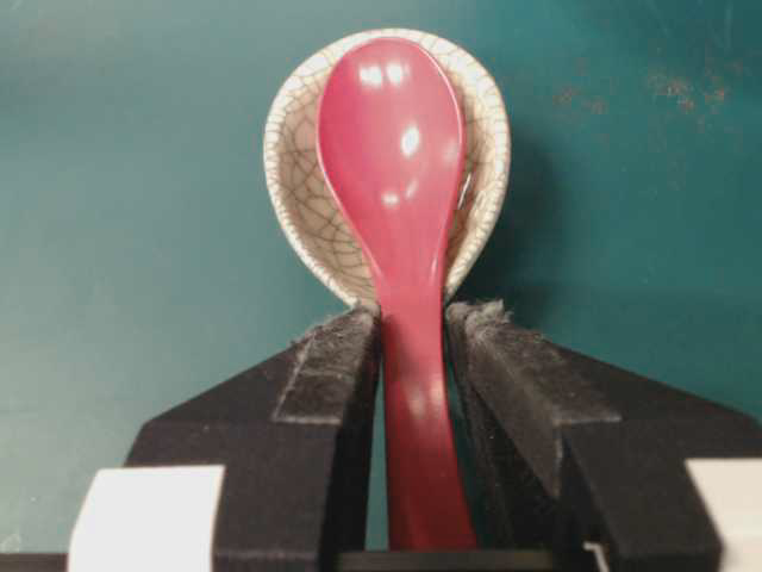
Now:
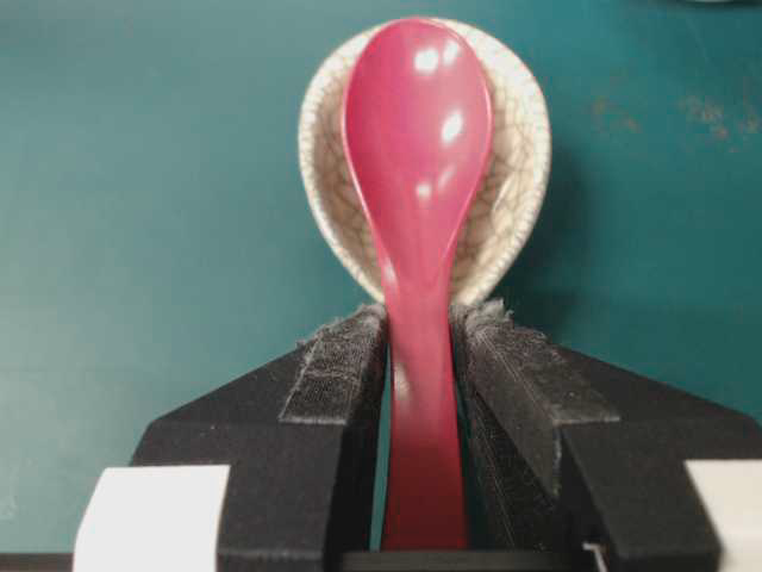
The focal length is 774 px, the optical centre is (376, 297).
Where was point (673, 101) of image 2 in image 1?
[637, 80]
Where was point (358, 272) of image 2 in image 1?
[329, 280]
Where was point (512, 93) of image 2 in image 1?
[469, 90]
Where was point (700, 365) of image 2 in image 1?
[683, 338]
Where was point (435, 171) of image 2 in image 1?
[398, 174]
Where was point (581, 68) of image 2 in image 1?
[544, 58]
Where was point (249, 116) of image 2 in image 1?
[222, 141]
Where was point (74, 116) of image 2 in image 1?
[56, 160]
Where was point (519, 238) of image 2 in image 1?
[484, 229]
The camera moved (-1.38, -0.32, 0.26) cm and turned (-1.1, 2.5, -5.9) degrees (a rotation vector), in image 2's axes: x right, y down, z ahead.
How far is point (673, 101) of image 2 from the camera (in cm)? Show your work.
Same point in image 1: (637, 80)
Lens distortion: small
Corrected for the turn = (637, 80) rotated by (1.1, -2.5, 5.9) degrees = (623, 93)
Parallax in x = 623 - 673 = -50 px
Pixels from centre = 623 - 376 = 247 px
Depth = (focal length * move right - pixels from centre * move ahead) / parallax = (774 * (-1.38) - 247 * 0.26) / (-50) = (-1068.12 - 64.22) / (-50) = -1132.34 / (-50) = 22.6 cm
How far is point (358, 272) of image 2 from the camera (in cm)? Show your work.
Same point in image 1: (329, 280)
Lens distortion: small
Corrected for the turn = (329, 280) rotated by (1.1, -2.5, 5.9) degrees = (298, 259)
Parallax in x = 298 - 358 = -60 px
Pixels from centre = 298 - 376 = -78 px
Depth = (focal length * move right - pixels from centre * move ahead) / parallax = (774 * (-1.38) - (-78) * 0.26) / (-60) = (-1068.12 - (-20.28)) / (-60) = -1047.84 / (-60) = 17.5 cm
